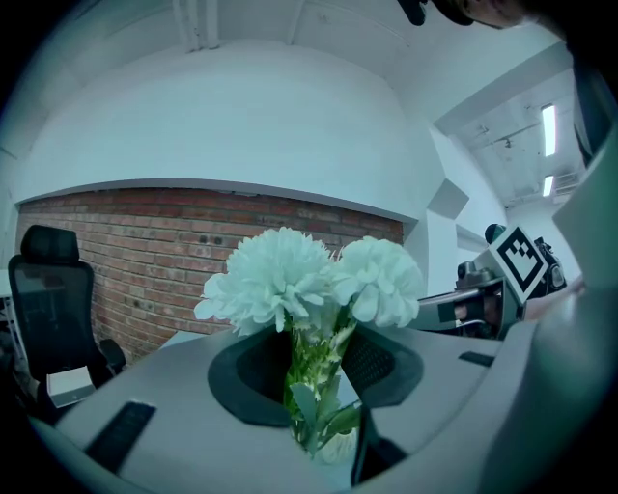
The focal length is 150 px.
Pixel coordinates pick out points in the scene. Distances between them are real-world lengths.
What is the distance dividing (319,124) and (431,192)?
729mm

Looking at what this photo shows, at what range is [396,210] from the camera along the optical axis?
0.71 meters

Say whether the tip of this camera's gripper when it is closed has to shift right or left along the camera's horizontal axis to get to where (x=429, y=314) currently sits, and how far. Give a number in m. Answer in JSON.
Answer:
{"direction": "right", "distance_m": 0.108}

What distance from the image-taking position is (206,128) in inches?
18.38

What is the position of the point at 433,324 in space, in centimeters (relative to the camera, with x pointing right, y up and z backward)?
(12.0, -7.8, -10.8)

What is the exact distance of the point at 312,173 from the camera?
1.934ft

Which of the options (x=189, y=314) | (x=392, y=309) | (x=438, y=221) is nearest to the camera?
(x=392, y=309)

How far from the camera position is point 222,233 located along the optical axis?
23.46 inches

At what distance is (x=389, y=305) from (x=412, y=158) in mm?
1154

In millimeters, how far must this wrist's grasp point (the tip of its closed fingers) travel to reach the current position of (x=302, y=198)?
599

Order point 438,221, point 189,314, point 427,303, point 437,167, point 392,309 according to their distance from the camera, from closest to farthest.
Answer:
1. point 392,309
2. point 427,303
3. point 189,314
4. point 437,167
5. point 438,221

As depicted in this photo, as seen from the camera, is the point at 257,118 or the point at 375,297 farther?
the point at 257,118

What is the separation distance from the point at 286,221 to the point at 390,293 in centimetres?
65.1

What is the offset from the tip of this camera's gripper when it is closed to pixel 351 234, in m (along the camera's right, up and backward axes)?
(0.208, 0.109, -0.664)

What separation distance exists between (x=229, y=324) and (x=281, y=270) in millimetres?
704

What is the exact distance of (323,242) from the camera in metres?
0.73

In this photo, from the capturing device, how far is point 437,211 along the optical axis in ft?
2.43

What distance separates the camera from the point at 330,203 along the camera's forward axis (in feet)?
2.22

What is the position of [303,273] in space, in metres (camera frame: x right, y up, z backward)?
(-0.004, -0.015, -0.076)

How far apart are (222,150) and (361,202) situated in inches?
25.78

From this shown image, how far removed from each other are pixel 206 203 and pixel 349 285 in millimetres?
750

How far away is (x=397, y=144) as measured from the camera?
77.2 centimetres

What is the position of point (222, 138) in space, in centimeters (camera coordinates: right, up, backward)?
(-38.2, 46.2, -48.9)

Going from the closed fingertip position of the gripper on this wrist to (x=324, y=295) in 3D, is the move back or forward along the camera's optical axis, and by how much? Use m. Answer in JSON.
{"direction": "back", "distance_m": 0.037}

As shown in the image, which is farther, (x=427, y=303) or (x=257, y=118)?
(x=257, y=118)

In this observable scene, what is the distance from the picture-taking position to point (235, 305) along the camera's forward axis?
71mm

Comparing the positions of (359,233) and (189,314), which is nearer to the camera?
(189,314)
